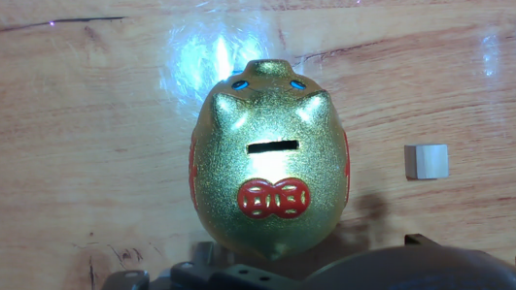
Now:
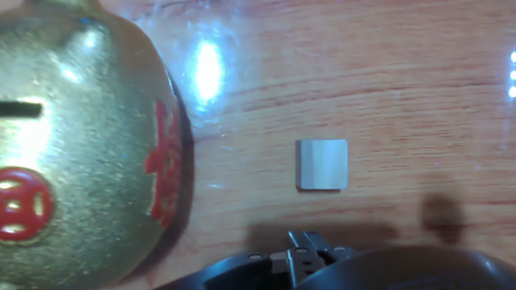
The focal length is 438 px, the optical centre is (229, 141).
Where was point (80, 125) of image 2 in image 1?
[318, 152]
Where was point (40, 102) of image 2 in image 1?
[296, 140]
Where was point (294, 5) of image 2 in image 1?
[399, 51]
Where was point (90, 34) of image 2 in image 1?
[318, 98]
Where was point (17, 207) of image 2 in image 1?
[293, 199]
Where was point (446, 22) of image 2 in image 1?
[505, 57]
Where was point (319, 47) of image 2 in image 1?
[417, 79]
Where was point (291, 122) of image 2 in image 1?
[400, 132]
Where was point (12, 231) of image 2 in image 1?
[289, 213]
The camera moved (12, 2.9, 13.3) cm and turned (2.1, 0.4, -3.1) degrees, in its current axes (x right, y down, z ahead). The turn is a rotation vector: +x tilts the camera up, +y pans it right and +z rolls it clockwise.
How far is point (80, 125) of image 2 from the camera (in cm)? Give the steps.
Same point in image 1: (318, 152)
Lens distortion: small
With the camera's turn undone = (318, 152) rotated by (-2.1, -0.4, 3.1) degrees = (314, 173)
Disparity in x = 314 − 80 = 234 px
Pixels from centre = 314 − 229 = 85 px
Depth = (focal length × move right − pixels from centre × move ahead) / disparity = (438 × 12 − 85 × 13.3) / 234 = (5256 − 1130.5) / 234 = 4125.5 / 234 = 17.6 cm
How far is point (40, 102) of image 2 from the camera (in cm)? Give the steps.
Same point in image 1: (296, 140)
Lens distortion: small
With the camera's turn undone = (296, 140) rotated by (-2.1, -0.4, 3.1) degrees = (292, 160)
Disparity in x = 292 − 40 = 252 px
Pixels from centre = 292 − 229 = 63 px
Depth = (focal length × move right − pixels from centre × move ahead) / disparity = (438 × 12 − 63 × 13.3) / 252 = (5256 − 837.9) / 252 = 4418.1 / 252 = 17.5 cm
